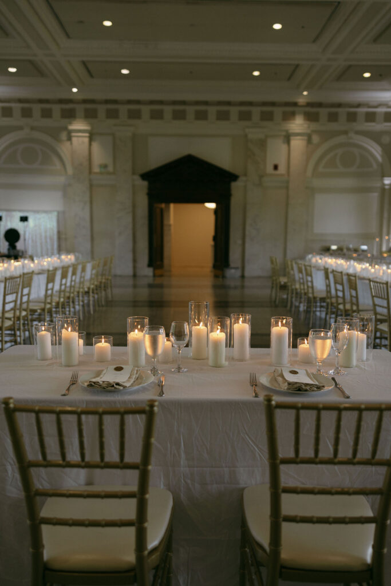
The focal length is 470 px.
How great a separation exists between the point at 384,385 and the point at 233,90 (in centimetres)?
1380

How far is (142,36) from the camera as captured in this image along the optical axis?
10.9 meters

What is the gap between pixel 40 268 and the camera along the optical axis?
831 centimetres

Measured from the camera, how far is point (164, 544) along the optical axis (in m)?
1.57

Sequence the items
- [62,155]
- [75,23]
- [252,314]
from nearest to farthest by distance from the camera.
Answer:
[252,314], [75,23], [62,155]

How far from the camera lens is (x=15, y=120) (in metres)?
14.7

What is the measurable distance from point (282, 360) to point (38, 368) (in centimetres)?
115

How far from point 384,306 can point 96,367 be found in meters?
3.79

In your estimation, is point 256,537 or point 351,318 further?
point 351,318

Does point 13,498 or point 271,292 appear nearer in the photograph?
point 13,498

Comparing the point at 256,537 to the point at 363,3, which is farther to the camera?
the point at 363,3

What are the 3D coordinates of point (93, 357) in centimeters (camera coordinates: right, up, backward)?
(-52, -33, -240)

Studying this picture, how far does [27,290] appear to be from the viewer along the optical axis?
742 centimetres

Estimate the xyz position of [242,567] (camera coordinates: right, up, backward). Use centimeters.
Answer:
(18, -104, -179)

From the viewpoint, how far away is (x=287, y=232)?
15242 millimetres

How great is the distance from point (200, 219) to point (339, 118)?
25.5 feet

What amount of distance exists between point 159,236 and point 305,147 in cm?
550

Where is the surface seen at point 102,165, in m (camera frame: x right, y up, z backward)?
(-2.95, 4.04, -14.95)

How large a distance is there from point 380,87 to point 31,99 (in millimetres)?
10436

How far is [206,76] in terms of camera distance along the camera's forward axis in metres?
13.5

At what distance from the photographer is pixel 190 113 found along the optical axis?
14.8 metres

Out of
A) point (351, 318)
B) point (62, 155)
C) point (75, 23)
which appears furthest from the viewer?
point (62, 155)

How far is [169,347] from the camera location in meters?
2.27
